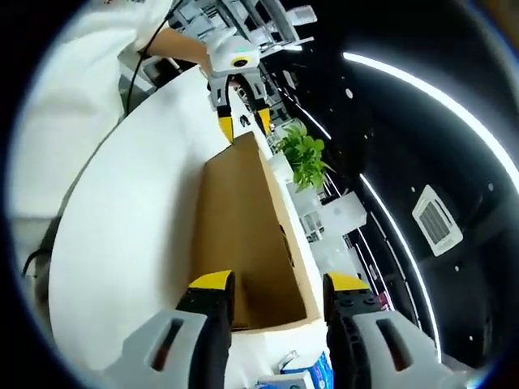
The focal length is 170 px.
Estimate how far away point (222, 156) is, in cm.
28.5
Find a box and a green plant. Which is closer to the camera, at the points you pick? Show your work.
Box: pixel (244, 235), depth ≈ 15.6 cm
Green plant: pixel (302, 149), depth ≈ 77.8 cm
Depths: 15.6 < 77.8
Answer: box
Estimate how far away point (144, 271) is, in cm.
10.7
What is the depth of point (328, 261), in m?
1.12
